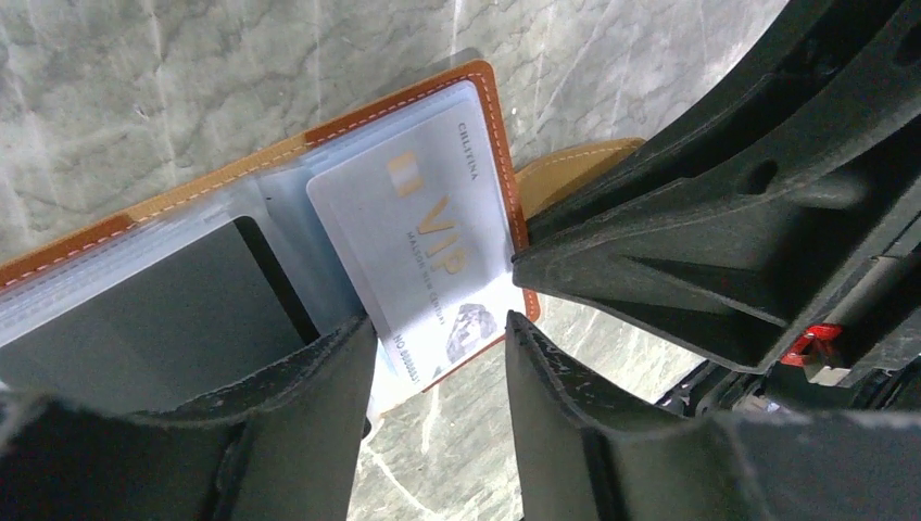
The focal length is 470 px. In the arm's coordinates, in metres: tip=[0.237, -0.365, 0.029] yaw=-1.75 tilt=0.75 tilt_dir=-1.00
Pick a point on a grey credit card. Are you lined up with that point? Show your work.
Grey credit card: pixel (202, 319)
Where the gripper would land if it went straight down: (433, 313)
Error right in the picture ~ -0.065 m
Error up in the picture ~ 0.022 m
Picture right, in the arm's axes = (cos(yaw), sin(yaw)) = (cos(-1.75), sin(-1.75)) = (-0.178, -0.984)
Picture up, in the arm's axes = (-sin(yaw), cos(yaw)) = (0.984, -0.178)
Move = error right * picture right + error up * picture up = -0.065 * (-0.178, -0.984) + 0.022 * (0.984, -0.178) = (0.033, 0.060) m
Target = tip + move = (0.237, -0.365) + (0.033, 0.060) = (0.270, -0.305) m
Length of the move = sqrt(0.033**2 + 0.060**2) = 0.068 m
Lined up (within 0.02 m)? 0.068 >= 0.02, so no
